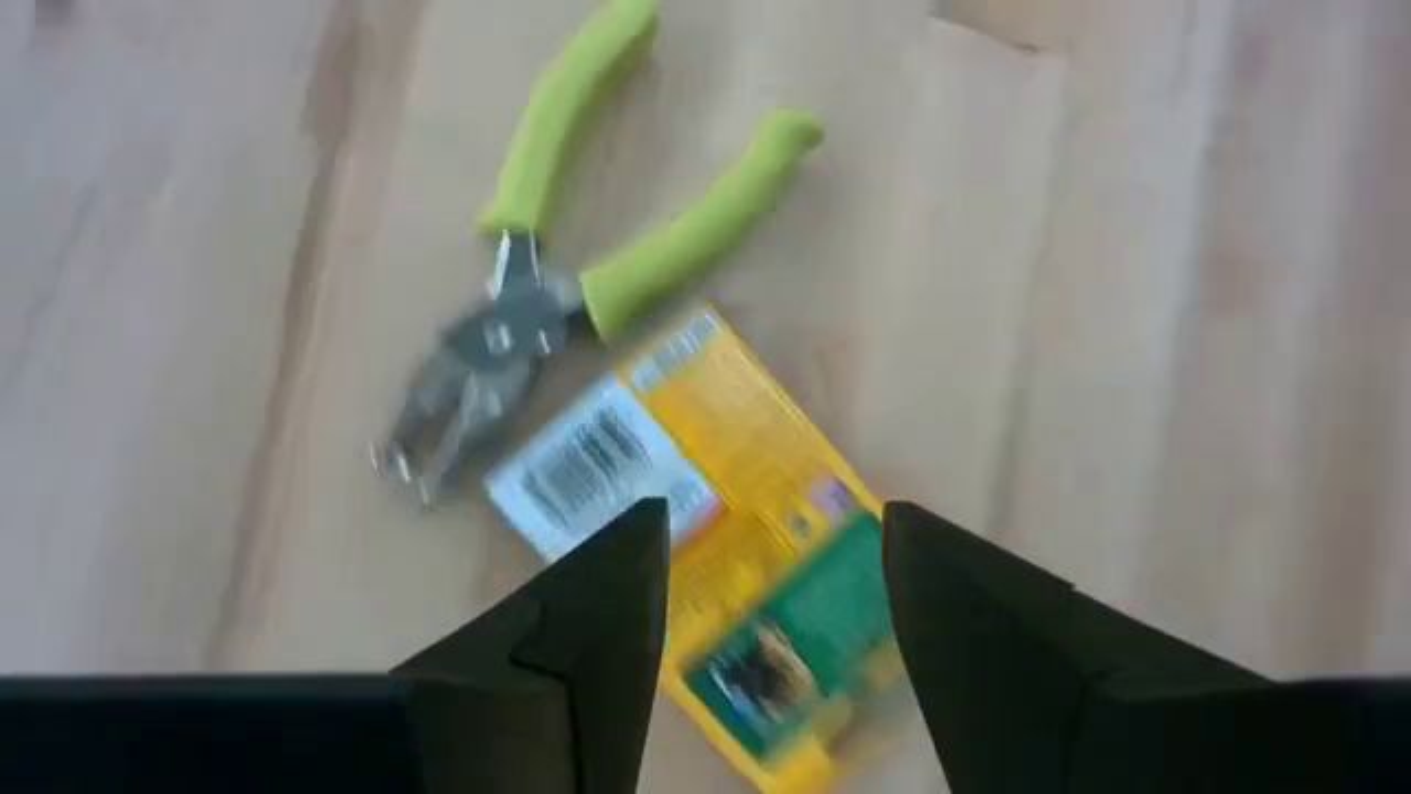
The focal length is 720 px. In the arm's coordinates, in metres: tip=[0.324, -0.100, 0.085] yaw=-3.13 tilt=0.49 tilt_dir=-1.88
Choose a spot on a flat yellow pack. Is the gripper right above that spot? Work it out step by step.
Flat yellow pack: pixel (750, 550)
Where the gripper would land: (710, 513)
Gap right in the picture ≈ 0.010 m
Gap up in the picture ≈ -0.009 m
Picture right, in the arm's axes = (cos(yaw), sin(yaw)) = (cos(-3.13), sin(-3.13)) = (-1.000, -0.012)
Picture up, in the arm's axes = (-sin(yaw), cos(yaw)) = (0.012, -1.000)
Move = gap right · picture right + gap up · picture up = 0.010 · (-1.000, -0.012) + (-0.009) · (0.012, -1.000) = (-0.010, 0.009) m
New position = tip + move = (0.324, -0.100) + (-0.010, 0.009) = (0.314, -0.091) m
Distance to move = √((-0.010)² + 0.009²) = 0.013 m
Lined up (within 0.02 m)? 0.013 < 0.02, so yes
